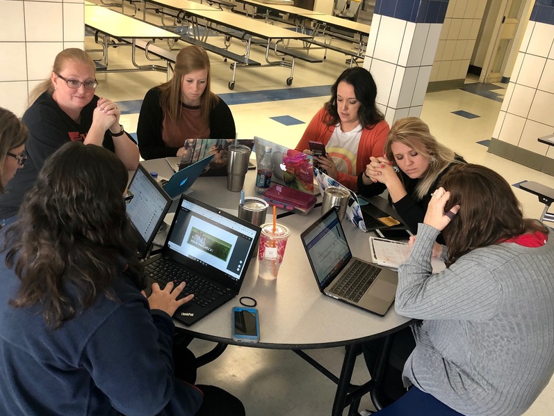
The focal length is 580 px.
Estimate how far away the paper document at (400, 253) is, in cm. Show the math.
Edge pixels: (370, 250), (444, 262)
Physical size across the line of sight ≈ 29.1 cm
Size in the image = √((444 − 370)² + (262 − 250)²) = 75 px
Distance = focal length × physical size ÷ size in the image = 580 × 29.1 ÷ 75 = 225.0 cm
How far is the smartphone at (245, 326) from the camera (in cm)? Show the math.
Edge pixels: (245, 306), (245, 341)
Physical size across the line of sight ≈ 10.3 cm
Size in the image = 341 − 306 = 35 px
Distance = focal length × physical size ÷ size in the image = 580 × 10.3 ÷ 35 = 170.7 cm
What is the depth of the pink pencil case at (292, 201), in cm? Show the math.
Edge pixels: (264, 191), (314, 206)
Physical size across the line of sight ≈ 22.2 cm
Size in the image = √((314 − 264)² + (206 − 191)²) = 52 px
Distance = focal length × physical size ÷ size in the image = 580 × 22.2 ÷ 52 = 247.6 cm
